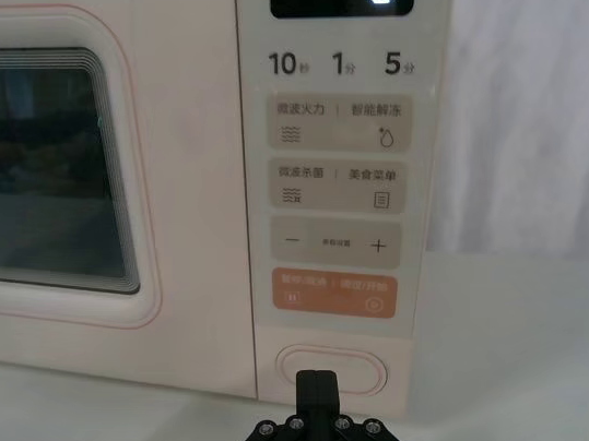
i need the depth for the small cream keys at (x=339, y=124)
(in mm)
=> 174 millimeters
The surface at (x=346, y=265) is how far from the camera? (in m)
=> 0.197 meters
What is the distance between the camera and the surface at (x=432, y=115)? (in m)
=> 0.167 meters
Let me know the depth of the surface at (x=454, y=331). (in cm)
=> 31.5 centimeters
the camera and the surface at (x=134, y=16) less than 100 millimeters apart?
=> no
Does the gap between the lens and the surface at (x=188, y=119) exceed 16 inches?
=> no
